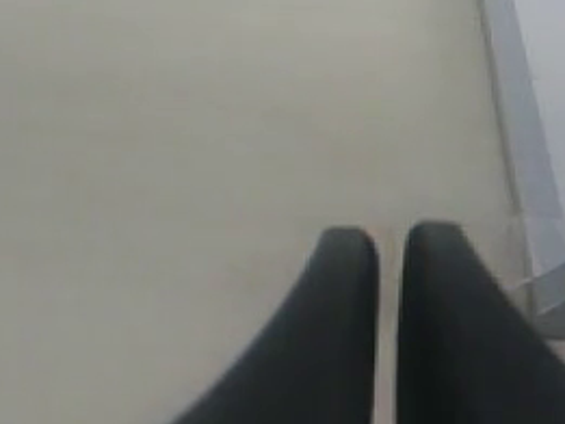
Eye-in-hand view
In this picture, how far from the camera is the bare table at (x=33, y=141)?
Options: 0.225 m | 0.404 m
0.404 m
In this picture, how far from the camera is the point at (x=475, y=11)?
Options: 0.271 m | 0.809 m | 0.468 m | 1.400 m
0.468 m
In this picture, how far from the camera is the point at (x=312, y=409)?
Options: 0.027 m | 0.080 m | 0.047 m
0.080 m
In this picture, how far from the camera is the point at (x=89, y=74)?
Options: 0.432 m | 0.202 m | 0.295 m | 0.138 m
0.432 m
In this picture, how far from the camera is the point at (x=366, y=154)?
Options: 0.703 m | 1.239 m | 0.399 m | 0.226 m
0.399 m
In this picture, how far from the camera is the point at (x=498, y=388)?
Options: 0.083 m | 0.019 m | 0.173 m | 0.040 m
0.083 m
